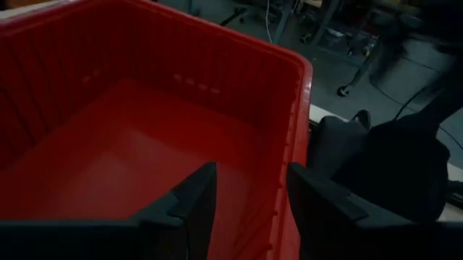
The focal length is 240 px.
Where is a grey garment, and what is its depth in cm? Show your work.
Position in the image: (340, 136)
Edges: (314, 135), (352, 155)
Size in pixels = √((352 - 314)² + (155 - 135)²) = 43 px
Actual size ≈ 7.6 cm
Distance = focal length · actual size / size in pixels = 240 · 7.6 / 43 = 42.4 cm
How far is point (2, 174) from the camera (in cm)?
36.4
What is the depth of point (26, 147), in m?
0.400
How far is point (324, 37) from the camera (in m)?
2.818
